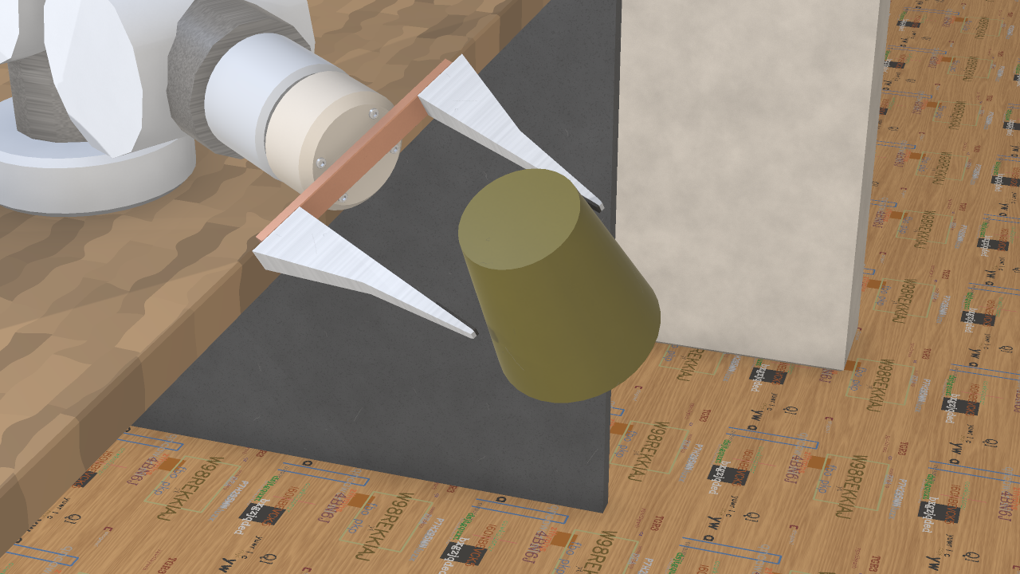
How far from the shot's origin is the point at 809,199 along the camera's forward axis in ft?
6.483

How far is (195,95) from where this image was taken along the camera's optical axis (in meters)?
0.847

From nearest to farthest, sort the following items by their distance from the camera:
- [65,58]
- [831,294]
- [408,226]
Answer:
1. [65,58]
2. [408,226]
3. [831,294]

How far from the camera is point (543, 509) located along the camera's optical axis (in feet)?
5.947

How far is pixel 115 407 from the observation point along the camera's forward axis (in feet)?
2.673

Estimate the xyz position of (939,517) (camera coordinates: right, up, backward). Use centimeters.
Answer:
(43.9, -23.6, -179.8)

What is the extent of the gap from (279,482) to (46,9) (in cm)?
101.9

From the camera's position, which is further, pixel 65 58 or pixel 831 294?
pixel 831 294

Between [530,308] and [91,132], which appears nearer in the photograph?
[530,308]

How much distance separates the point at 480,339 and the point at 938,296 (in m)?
0.741

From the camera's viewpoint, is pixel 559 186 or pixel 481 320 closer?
pixel 559 186

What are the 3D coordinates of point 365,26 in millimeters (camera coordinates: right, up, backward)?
(-103, 186, -1255)

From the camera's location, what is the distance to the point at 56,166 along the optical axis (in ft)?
3.131

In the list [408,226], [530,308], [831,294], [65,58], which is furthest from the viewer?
[831,294]

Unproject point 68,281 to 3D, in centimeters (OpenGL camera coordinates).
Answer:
(-22.7, 0.3, -90.3)

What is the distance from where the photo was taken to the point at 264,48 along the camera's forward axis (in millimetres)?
839

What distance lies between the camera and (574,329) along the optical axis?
2.323 feet

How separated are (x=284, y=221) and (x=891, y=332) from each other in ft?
4.824

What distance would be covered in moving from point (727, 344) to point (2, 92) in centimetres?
113.5

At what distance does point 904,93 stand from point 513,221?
2.271 m

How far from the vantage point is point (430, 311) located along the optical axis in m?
0.736

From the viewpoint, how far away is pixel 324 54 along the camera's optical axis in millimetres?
1203

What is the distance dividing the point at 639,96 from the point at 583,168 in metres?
0.371
